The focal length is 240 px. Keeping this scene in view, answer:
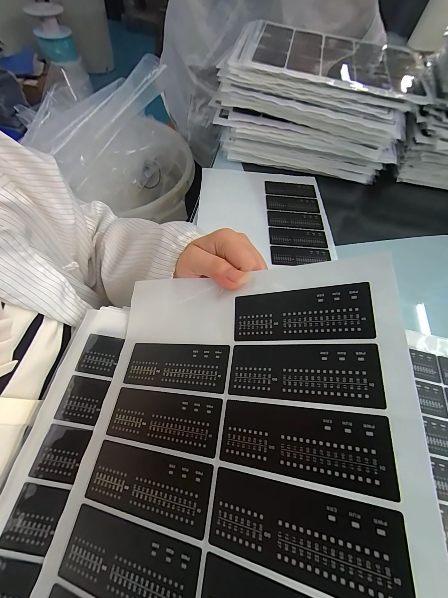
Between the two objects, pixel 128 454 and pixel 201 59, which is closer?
pixel 128 454

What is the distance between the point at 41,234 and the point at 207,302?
17.6 centimetres

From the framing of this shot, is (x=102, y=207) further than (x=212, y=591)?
Yes

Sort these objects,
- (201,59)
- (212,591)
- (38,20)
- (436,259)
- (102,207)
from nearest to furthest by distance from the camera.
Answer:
(212,591), (102,207), (436,259), (201,59), (38,20)

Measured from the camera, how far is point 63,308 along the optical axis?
23.4 centimetres

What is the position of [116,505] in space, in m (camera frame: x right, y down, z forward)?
(-0.072, 0.138, 0.162)

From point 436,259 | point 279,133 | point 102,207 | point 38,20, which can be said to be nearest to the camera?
point 102,207

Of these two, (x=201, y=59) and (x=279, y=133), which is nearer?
(x=279, y=133)

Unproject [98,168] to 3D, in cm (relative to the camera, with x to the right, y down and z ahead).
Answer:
(-35.2, -36.7, 68.4)

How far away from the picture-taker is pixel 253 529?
5.10 inches

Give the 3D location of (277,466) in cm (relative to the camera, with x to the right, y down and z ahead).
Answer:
(3.0, 9.5, 13.8)

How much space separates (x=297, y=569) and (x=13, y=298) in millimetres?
250

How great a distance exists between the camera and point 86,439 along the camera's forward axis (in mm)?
195

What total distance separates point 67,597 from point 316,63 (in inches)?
28.15

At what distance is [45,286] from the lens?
0.22 meters

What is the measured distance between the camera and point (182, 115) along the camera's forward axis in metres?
0.85

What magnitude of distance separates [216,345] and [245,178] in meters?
0.38

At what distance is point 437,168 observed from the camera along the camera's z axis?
44.4 centimetres

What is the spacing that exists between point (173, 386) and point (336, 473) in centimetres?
11.9

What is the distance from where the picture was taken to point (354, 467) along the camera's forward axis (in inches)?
4.87

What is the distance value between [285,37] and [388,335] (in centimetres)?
52.4

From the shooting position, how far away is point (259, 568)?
4.76 inches

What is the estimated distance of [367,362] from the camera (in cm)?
14.2
